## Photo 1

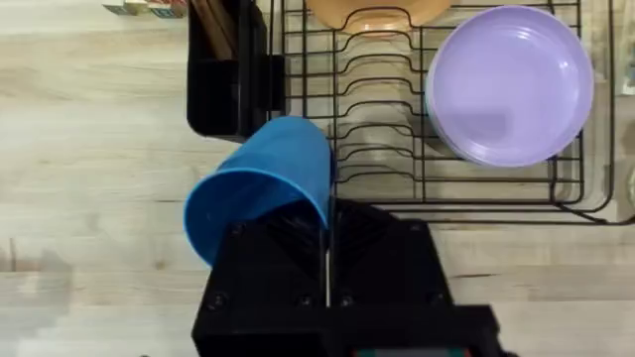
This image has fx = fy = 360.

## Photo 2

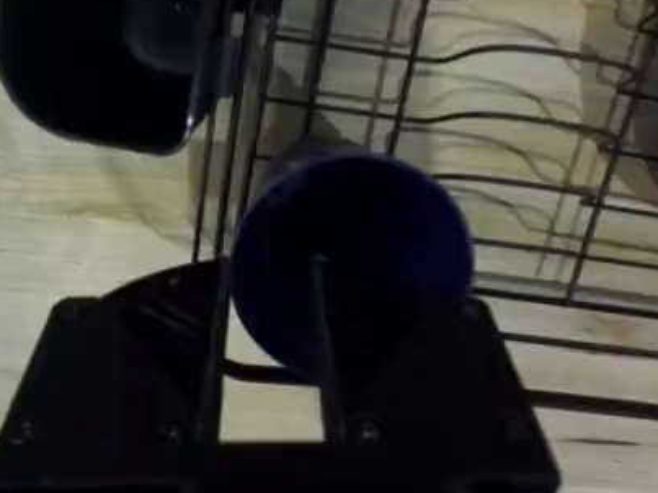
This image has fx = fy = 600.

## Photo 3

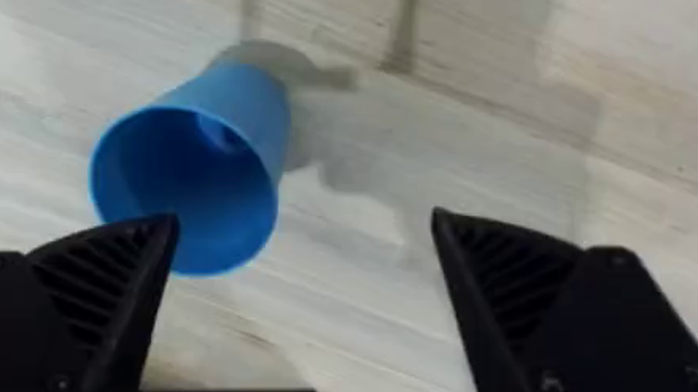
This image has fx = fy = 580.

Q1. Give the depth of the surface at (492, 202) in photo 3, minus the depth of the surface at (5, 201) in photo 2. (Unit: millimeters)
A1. 48

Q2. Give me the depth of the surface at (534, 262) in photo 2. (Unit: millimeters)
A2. 337

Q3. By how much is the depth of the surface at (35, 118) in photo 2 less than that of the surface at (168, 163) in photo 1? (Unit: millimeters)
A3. 330

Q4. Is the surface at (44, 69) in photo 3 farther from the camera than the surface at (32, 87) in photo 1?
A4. No.

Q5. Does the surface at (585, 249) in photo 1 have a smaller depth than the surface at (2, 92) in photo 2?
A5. No.

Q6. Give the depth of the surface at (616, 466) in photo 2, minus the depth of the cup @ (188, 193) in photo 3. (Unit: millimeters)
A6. 112

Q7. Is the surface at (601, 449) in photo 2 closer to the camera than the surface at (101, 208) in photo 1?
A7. Yes.

